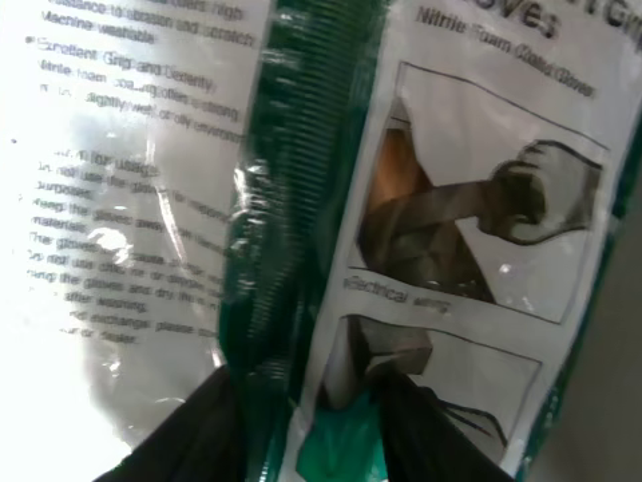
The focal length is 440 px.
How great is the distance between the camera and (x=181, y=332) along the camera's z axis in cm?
8.5

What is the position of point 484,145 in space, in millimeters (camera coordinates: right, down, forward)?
(31, -18, 84)

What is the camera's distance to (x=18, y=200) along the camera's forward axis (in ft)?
0.28

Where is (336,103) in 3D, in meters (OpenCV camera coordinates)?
(0.003, -0.025, 0.080)

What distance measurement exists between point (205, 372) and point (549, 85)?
0.287 feet

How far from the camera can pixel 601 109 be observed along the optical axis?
8.8cm

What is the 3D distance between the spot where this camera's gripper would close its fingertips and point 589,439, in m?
0.07

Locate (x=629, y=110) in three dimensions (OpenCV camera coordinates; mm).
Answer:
(64, -27, 91)

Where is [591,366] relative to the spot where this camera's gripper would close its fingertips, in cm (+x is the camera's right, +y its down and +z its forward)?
(6.7, -0.4, 0.8)

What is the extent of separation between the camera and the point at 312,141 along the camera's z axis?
8.0 centimetres

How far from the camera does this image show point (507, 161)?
0.08 metres

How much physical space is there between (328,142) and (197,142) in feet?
0.08

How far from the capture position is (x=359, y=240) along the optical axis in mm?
81

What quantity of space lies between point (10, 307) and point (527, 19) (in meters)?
0.12

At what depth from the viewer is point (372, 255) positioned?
82 millimetres

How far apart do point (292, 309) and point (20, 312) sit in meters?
0.06

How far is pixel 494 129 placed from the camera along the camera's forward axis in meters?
0.08

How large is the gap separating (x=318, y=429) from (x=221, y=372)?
0.074 feet

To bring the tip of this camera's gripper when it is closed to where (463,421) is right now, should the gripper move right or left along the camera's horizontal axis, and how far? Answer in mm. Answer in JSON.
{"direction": "right", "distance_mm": 35}

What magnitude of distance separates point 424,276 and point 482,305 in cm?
1.5

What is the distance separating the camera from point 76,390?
89mm
